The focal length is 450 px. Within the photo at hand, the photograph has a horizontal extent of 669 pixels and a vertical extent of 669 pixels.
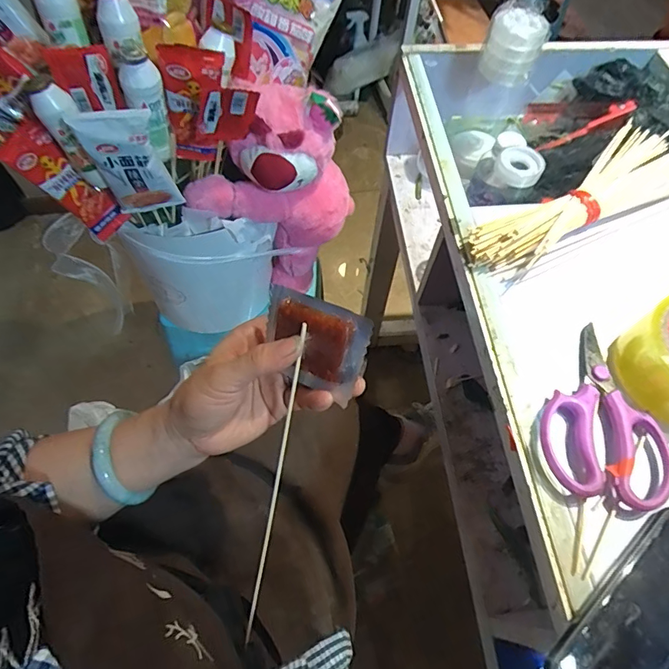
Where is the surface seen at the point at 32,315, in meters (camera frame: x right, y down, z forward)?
(-0.859, -0.053, 1.288)

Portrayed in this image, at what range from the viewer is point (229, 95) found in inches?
18.37

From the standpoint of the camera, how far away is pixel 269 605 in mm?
490

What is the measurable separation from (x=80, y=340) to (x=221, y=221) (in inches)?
35.89

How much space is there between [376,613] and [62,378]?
1000mm

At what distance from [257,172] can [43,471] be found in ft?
1.27

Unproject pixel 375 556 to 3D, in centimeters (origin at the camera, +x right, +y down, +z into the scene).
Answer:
(9.1, 49.3, 100.4)

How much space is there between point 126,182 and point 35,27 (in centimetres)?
20.7

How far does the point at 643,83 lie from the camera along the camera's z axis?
62.0 centimetres

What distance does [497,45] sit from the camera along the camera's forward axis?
1.866 ft

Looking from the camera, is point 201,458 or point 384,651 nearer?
point 201,458

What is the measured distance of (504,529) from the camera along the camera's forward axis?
48.9 centimetres

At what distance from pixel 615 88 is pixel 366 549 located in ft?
3.14

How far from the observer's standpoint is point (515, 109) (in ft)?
2.27

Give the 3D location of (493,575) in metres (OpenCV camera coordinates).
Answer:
(0.164, 0.248, 0.465)

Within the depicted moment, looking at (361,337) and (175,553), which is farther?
(175,553)

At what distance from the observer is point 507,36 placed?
0.55 metres

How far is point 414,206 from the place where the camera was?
2.310ft

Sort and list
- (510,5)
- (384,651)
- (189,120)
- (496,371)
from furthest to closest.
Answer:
(384,651) > (510,5) > (189,120) > (496,371)

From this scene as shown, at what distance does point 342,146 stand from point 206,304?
124.8 centimetres

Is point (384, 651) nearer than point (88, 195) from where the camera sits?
No

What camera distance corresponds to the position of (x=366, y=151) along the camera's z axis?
1.57 metres

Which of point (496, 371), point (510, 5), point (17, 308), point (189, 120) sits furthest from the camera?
point (17, 308)
